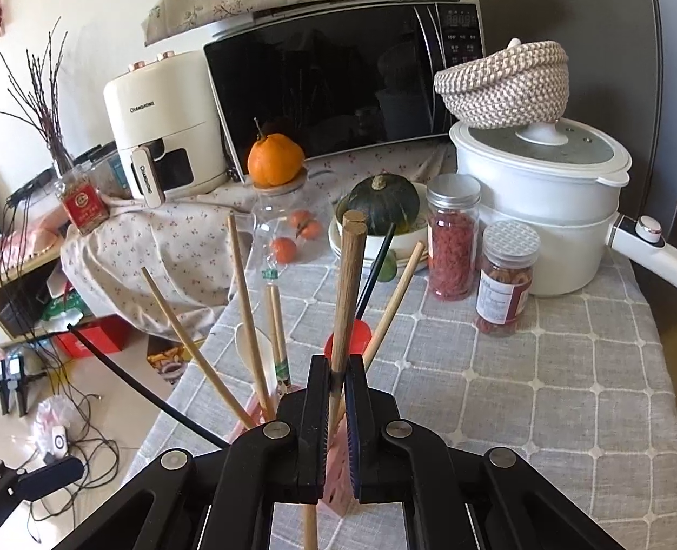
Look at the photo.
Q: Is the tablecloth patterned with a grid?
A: Yes, the tablecloth has a grid of pale lines.
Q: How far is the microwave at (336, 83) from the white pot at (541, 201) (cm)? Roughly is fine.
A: They're about 35 cm apart.
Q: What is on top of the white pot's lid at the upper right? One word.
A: Basket
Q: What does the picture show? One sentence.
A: A black gripper holds a wooden stick over a cloth-covered table with jars, a white pot, a squash and kitchen appliances.
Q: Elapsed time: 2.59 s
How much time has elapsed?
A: The elapsed time is 2.59 s.
